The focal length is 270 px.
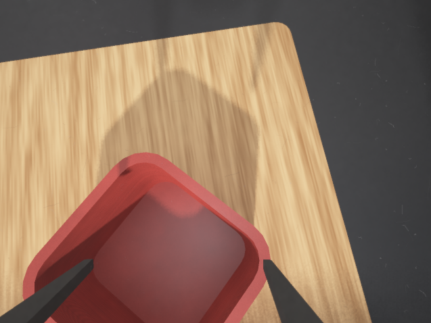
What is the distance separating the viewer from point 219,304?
20.2cm

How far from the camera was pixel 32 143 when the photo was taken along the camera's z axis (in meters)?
0.266

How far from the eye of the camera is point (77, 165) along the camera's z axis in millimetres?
261

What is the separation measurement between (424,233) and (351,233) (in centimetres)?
6.7

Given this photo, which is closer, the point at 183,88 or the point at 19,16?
the point at 183,88

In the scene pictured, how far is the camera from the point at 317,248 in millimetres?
243

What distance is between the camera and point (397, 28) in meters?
0.298

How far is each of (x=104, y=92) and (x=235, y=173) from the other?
159 mm

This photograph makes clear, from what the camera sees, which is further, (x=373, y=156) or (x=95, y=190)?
(x=373, y=156)

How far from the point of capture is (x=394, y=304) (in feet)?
0.763

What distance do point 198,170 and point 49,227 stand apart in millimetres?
146

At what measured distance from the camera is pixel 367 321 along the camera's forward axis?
229 millimetres

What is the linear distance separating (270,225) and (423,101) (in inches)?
8.13

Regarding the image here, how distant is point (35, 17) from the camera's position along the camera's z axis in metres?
0.301

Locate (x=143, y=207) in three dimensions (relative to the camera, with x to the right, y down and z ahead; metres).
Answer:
(-0.066, 0.042, 0.248)

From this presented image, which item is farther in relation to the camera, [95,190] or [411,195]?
[411,195]

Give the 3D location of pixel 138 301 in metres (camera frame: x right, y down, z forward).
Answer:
(-0.066, 0.120, 0.230)
